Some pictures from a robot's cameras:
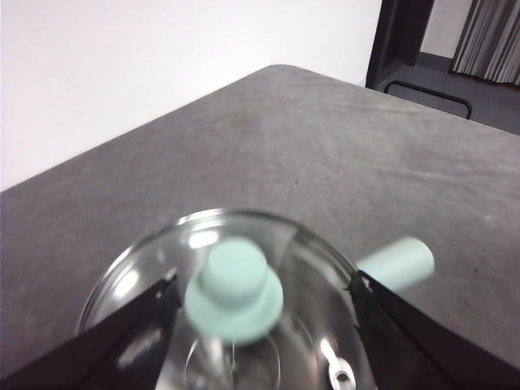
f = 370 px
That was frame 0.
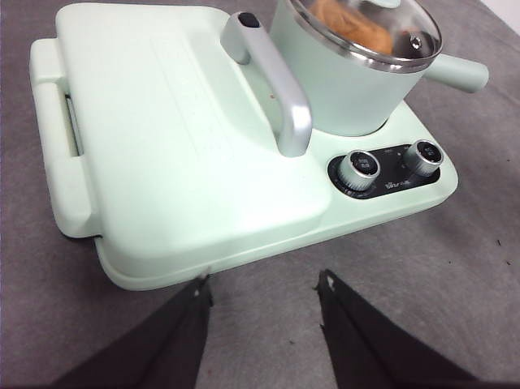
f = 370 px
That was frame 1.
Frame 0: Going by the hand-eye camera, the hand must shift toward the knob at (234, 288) down.
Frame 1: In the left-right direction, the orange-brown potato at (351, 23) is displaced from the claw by 7.7 centimeters right.
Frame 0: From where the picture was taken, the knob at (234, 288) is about 17.0 centimeters away.
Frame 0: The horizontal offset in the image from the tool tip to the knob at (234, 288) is 1.6 centimeters left.
